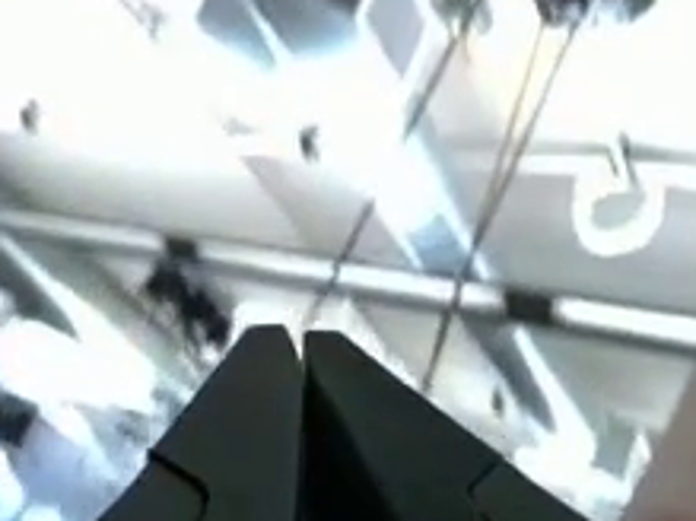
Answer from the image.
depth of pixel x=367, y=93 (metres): 3.00
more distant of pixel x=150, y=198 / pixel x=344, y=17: pixel x=150, y=198
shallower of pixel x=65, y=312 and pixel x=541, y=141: pixel x=541, y=141
